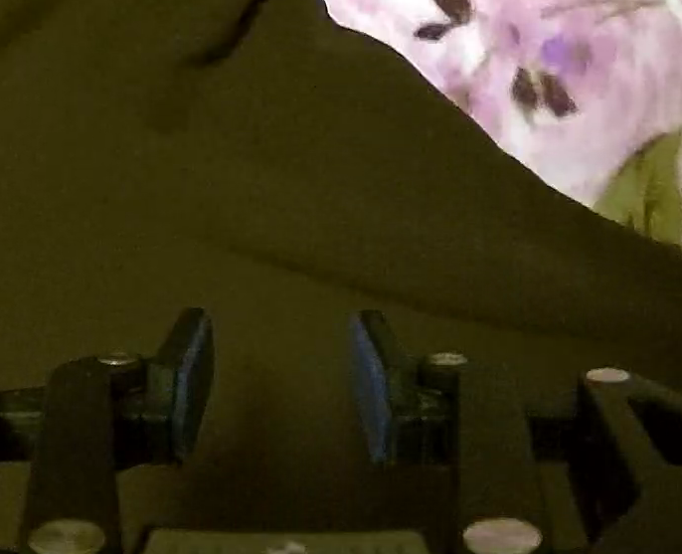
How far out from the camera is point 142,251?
27.7 cm

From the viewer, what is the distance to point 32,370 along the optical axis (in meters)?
0.268

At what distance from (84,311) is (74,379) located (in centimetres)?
18.1

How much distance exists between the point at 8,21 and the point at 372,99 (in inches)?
6.29

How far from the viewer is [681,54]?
0.299m

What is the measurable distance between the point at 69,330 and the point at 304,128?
0.396ft

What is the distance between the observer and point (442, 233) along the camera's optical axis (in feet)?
0.919

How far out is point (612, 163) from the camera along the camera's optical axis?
0.293m

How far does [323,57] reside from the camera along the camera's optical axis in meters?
0.288

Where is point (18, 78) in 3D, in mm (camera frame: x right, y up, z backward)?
(-135, 80, -280)

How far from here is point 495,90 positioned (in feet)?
0.968

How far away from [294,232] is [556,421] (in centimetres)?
19.1

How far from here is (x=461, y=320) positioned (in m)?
0.277

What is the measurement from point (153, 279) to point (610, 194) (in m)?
0.186

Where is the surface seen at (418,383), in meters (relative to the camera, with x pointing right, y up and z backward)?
(0.012, -0.016, -0.112)

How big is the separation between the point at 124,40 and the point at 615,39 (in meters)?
0.212

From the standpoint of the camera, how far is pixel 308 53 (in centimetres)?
28.8

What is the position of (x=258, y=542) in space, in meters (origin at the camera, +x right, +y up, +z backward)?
(-0.007, -0.026, -0.068)
